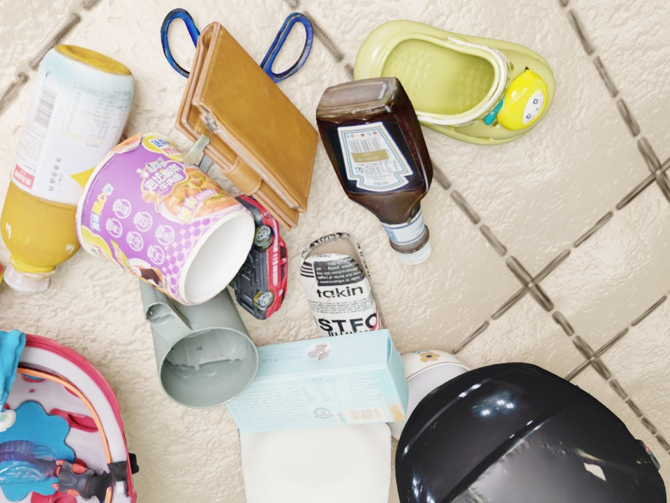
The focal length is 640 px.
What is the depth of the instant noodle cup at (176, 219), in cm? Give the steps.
Opposite edges: (90, 175), (245, 259)
Real size ≈ 13.3 cm
Apparent size = sqrt((245 - 90)^2 + (259 - 175)^2) = 176 px
Distance = focal length * real size / apparent size = 640 * 13.3 / 176 = 48.4 cm
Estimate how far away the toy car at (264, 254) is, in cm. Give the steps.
Opposite edges: (262, 206), (256, 318)
Real size ≈ 10.0 cm
Apparent size = sqrt((262 - 256)^2 + (318 - 206)^2) = 112 px
Distance = focal length * real size / apparent size = 640 * 10.0 / 112 = 57.1 cm
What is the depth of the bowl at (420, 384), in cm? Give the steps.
Opposite edges: (392, 437), (466, 365)
Real size ≈ 11.3 cm
Apparent size = sqrt((466 - 392)^2 + (437 - 365)^2) = 103 px
Distance = focal length * real size / apparent size = 640 * 11.3 / 103 = 70.2 cm
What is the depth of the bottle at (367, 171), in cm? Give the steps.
Opposite edges: (351, 81), (419, 263)
Real size ≈ 17.0 cm
Apparent size = sqrt((419 - 351)^2 + (263 - 81)^2) = 194 px
Distance = focal length * real size / apparent size = 640 * 17.0 / 194 = 56.1 cm
